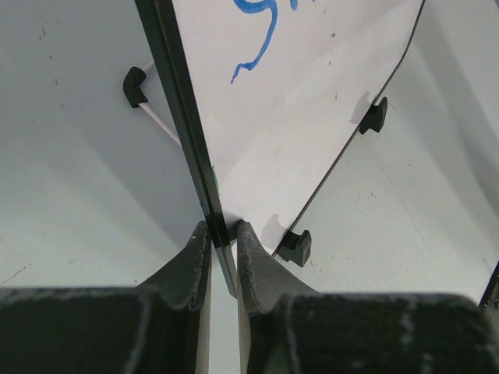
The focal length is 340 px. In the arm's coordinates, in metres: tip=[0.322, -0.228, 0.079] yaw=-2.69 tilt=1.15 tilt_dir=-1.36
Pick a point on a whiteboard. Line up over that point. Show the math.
Whiteboard: at (293, 60)
Going straight down, the gripper lands at: (174, 240)
Error right in the image ≈ 0.009 m
Error up in the image ≈ 0.064 m
Image right, in the arm's axes = (cos(yaw), sin(yaw)) = (cos(-2.69), sin(-2.69)) = (-0.900, -0.436)
Image up, in the arm's axes = (-sin(yaw), cos(yaw)) = (0.436, -0.900)
Move = error right · image right + error up · image up = 0.009 · (-0.900, -0.436) + 0.064 · (0.436, -0.900) = (0.020, -0.062) m
Target = tip + move = (0.322, -0.228) + (0.020, -0.062) = (0.342, -0.290) m
Distance to move = √(0.020² + (-0.062)²) = 0.065 m
Lined up before moving (within 0.02 m)? 0.065 ≥ 0.02, so no
